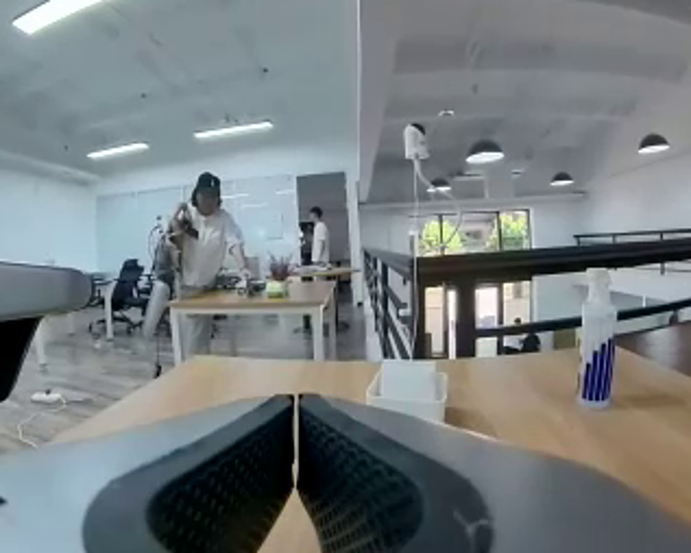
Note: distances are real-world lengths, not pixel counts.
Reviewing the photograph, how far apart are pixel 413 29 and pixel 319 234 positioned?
319.2cm

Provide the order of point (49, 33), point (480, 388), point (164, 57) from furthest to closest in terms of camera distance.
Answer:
point (164, 57) → point (49, 33) → point (480, 388)

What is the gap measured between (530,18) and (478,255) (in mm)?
3945

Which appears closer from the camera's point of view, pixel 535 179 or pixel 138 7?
pixel 138 7

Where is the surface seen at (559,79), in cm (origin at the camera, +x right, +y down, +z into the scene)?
(343.1, -295.4, 426.7)

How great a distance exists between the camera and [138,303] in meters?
4.058

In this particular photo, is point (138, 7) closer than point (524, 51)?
Yes

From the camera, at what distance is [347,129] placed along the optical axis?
532.2 centimetres

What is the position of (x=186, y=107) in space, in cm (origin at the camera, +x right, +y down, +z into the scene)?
(-263.9, -284.4, 471.0)

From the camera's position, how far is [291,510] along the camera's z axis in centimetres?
35.6

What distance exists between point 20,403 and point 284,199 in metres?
4.530

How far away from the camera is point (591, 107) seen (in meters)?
4.899

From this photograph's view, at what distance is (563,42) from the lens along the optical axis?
132.25 inches

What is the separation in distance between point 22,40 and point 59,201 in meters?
3.243

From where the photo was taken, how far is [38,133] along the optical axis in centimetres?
388.7

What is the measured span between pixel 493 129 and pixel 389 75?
4.714 m

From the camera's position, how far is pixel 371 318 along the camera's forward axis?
4161mm

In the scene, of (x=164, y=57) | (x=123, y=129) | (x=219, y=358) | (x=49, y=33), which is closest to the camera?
(x=219, y=358)

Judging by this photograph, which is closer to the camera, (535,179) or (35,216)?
(35,216)

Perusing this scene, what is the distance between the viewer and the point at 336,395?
0.672 metres

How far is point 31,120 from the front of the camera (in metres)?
3.796

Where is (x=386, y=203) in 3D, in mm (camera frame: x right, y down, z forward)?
(773, -1327, 5967)

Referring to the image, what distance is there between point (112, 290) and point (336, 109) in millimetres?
4633
